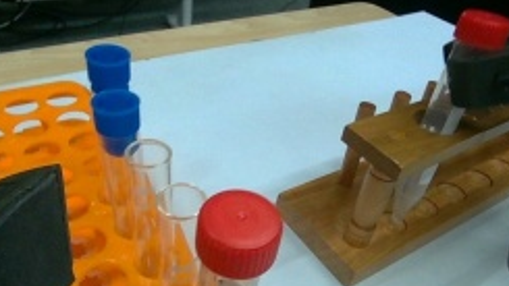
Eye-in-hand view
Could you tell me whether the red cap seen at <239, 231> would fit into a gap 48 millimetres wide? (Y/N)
Y
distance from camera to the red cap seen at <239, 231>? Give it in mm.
103 millimetres
